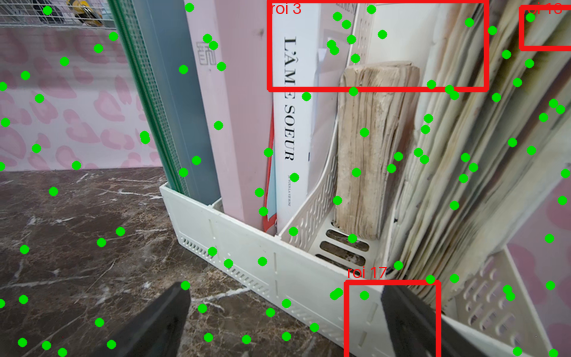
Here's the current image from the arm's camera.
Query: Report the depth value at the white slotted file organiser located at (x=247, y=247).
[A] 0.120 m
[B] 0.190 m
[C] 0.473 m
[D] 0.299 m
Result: B
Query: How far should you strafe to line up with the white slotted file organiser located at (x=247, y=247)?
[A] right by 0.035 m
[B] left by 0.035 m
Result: B
